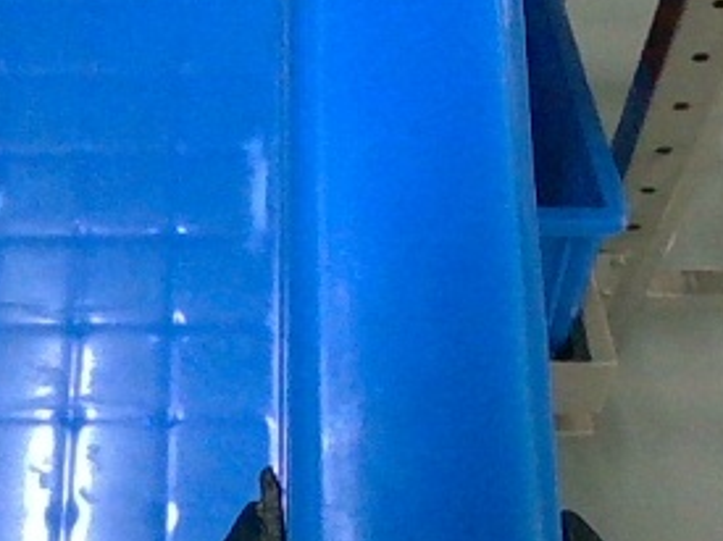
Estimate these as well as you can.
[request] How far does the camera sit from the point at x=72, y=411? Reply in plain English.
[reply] That's 22.7 centimeters.
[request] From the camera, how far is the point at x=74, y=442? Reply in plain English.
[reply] Close to 22.4 centimeters.
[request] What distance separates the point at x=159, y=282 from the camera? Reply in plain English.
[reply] It's roughly 24.0 centimeters from the lens.
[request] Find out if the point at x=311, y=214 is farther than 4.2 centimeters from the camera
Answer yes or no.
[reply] yes
